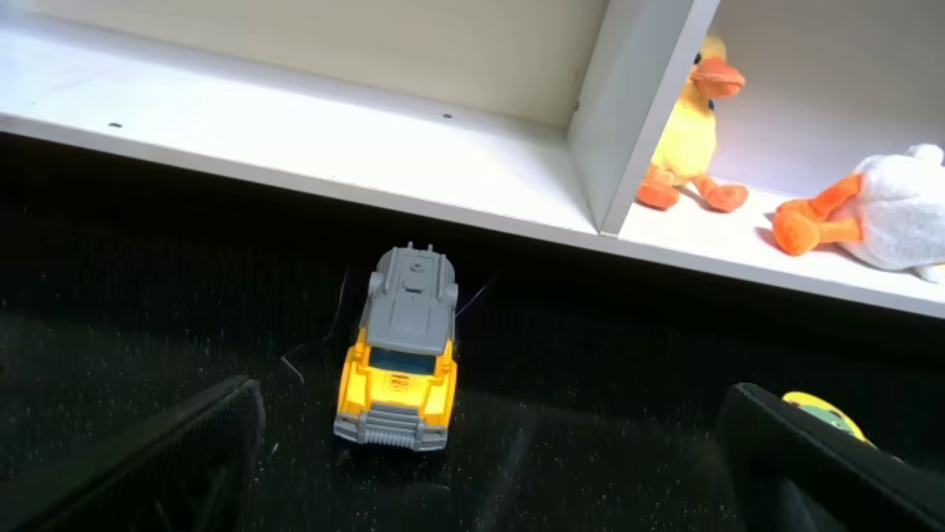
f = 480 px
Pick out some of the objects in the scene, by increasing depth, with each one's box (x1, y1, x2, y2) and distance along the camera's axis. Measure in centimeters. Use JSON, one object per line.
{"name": "yellow gray toy truck", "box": [334, 242, 458, 451], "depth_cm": 23.4}
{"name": "white plush toy", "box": [774, 145, 945, 284], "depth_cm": 31.1}
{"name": "white shelf", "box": [0, 9, 597, 242], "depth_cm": 32.4}
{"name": "white shelf", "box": [620, 188, 945, 318], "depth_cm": 33.8}
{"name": "yellow round object", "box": [783, 392, 873, 445], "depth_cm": 35.4}
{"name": "yellow duck plush toy", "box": [636, 35, 747, 213], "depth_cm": 35.8}

